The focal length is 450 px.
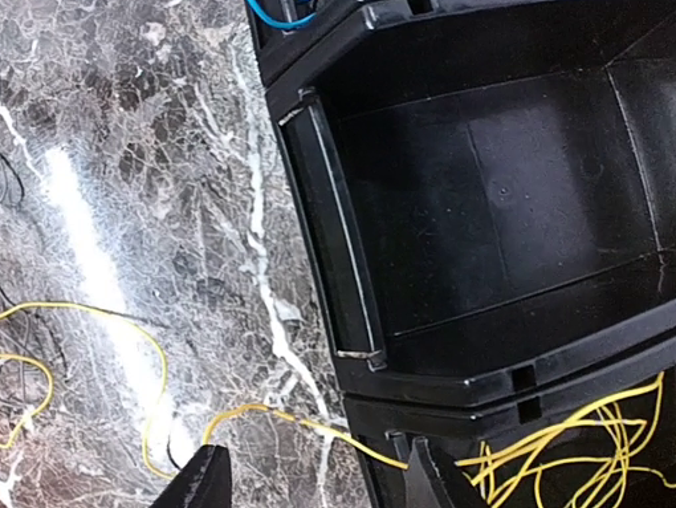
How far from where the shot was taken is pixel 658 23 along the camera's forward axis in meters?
0.144

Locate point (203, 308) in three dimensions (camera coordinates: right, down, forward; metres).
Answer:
(-0.061, 0.025, 0.201)

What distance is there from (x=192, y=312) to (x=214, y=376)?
0.103 ft

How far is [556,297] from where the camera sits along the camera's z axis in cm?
18.1

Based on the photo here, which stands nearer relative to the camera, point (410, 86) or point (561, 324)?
point (561, 324)

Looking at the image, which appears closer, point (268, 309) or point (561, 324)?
point (561, 324)

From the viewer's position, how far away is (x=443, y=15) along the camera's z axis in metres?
0.118

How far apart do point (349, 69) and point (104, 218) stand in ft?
0.459

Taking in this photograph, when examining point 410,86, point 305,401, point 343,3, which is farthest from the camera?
point 305,401

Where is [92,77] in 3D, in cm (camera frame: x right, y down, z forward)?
(-13.0, -9.3, 20.3)

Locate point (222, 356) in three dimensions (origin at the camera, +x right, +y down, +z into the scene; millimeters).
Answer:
(-53, 47, 201)

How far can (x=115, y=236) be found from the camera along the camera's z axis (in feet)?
0.665

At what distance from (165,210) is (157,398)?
92mm

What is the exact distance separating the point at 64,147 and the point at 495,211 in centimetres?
21.7

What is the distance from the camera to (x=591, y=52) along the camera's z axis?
0.172 m

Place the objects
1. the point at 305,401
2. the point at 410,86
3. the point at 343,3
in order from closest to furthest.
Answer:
1. the point at 343,3
2. the point at 410,86
3. the point at 305,401

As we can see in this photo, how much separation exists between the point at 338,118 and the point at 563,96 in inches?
4.36

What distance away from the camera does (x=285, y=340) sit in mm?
200

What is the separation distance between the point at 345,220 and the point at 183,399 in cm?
12.1

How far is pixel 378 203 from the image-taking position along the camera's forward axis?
0.642 ft

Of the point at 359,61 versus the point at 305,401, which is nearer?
the point at 359,61

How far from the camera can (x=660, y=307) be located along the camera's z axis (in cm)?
11.8

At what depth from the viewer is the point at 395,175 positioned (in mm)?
196
